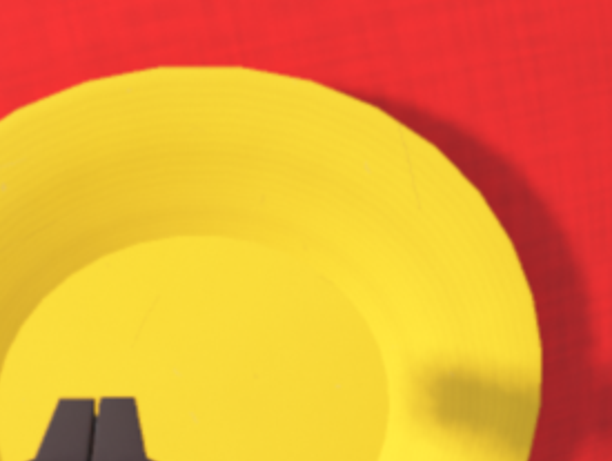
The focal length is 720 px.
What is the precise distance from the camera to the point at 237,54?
176 mm

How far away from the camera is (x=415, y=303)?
19.1cm

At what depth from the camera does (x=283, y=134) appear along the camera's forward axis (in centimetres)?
16.9

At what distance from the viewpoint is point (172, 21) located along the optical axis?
0.171 metres

